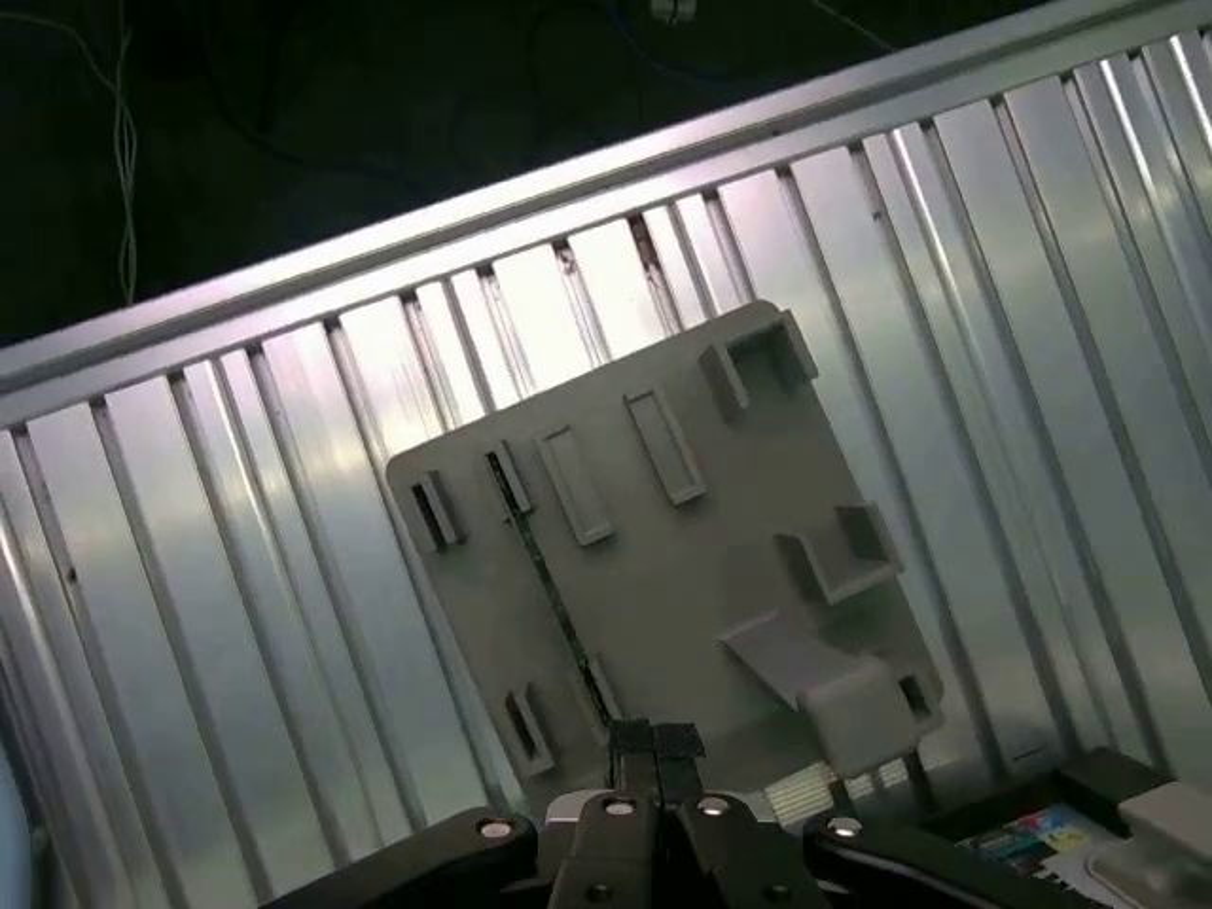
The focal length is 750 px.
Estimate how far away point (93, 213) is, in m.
1.17
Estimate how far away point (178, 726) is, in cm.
35.6
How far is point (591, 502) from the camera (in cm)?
35.0
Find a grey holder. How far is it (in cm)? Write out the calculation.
Location: (722, 559)
Edges: (582, 378), (758, 786)
Span in pixels = √((758 − 582)² + (786 − 378)²) = 444 px
True span ≈ 21.4 cm
Depth = focal length × true span / span in pixels = 750 × 21.4 / 444 = 36.1 cm
